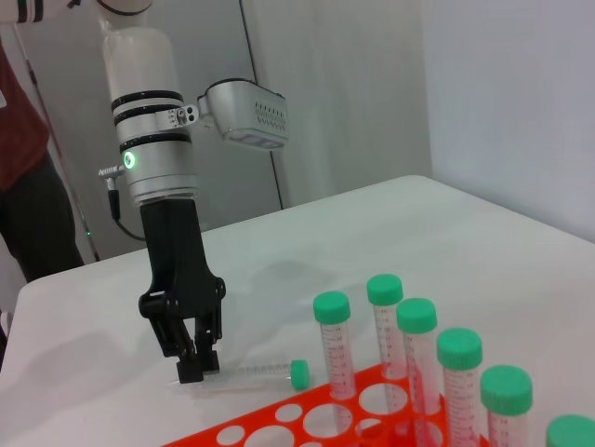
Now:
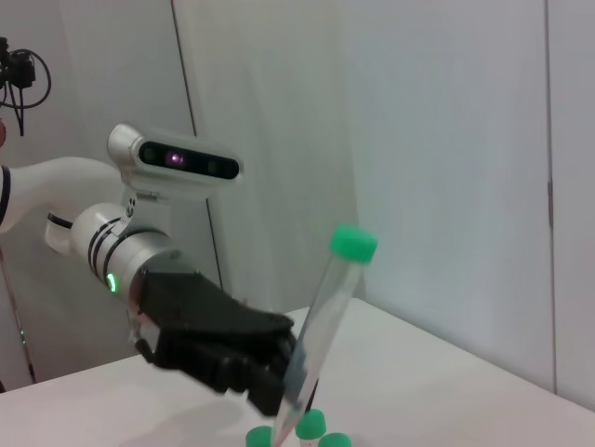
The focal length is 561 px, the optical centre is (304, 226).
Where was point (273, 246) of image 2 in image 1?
[327, 130]
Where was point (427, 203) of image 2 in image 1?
[506, 57]
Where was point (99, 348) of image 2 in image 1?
hidden
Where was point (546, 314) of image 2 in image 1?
out of view
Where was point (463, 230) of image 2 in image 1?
[550, 85]
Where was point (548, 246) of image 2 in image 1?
out of view
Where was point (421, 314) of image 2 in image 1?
[493, 187]
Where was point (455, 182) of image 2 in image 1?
[542, 26]
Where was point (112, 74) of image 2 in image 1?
out of view
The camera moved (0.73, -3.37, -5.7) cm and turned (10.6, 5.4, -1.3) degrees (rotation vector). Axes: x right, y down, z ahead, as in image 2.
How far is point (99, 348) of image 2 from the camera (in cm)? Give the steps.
Match in image 1: hidden, so can't triangulate
Depth by eye: about 209.9 cm
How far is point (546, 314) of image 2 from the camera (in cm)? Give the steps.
Match in image 1: out of view, so can't triangulate
Depth by eye: about 61.6 cm
